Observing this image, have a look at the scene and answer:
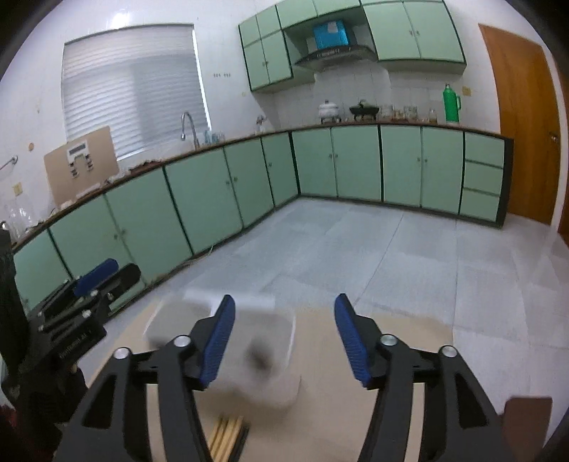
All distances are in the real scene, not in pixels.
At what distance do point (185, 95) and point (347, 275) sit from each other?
2.185 metres

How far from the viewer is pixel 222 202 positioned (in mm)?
1663

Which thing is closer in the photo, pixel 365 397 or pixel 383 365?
pixel 383 365

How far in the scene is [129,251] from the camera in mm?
1165

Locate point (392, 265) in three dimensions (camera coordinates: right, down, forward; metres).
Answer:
(0.639, 0.142, 1.177)

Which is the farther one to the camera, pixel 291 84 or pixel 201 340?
pixel 291 84

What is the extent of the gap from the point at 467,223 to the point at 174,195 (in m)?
2.343

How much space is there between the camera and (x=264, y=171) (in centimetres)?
197.1

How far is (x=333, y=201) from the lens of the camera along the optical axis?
2.243 m

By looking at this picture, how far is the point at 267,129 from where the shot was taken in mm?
2524

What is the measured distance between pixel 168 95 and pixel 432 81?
2.608 meters

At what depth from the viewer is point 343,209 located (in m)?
2.008

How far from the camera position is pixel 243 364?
0.513 feet

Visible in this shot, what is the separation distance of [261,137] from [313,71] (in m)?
1.215

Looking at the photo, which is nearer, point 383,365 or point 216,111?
point 383,365

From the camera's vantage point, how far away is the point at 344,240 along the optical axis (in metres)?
1.522

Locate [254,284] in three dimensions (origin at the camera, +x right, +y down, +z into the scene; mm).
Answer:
(-177, 250, 1263)
